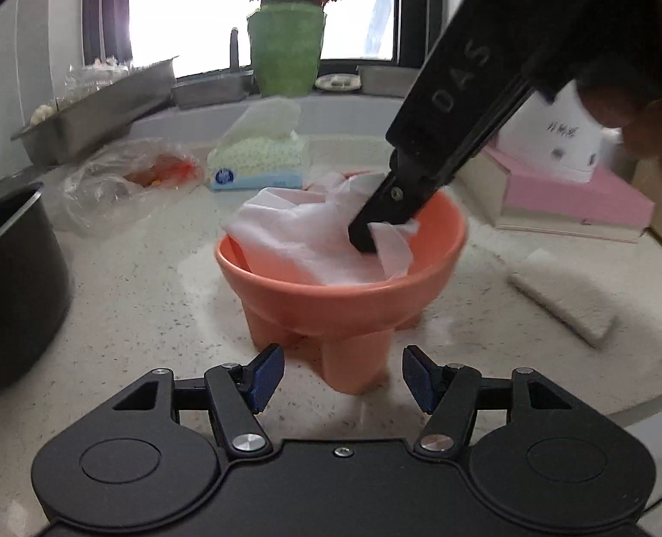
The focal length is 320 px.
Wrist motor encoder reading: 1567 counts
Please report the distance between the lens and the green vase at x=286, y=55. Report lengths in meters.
0.405

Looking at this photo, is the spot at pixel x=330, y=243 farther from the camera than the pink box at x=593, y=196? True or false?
False

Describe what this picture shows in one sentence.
A black tool holds a white tissue inside an orange footed bowl on a speckled counter, with a black gripper in the foreground and a window behind.

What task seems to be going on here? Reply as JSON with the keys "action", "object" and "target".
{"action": "wipe", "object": "white tissue", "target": "orange bowl"}

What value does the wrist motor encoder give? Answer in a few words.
1567 counts

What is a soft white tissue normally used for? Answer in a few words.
Wiping or cleaning up

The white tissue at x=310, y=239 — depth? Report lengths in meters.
0.160

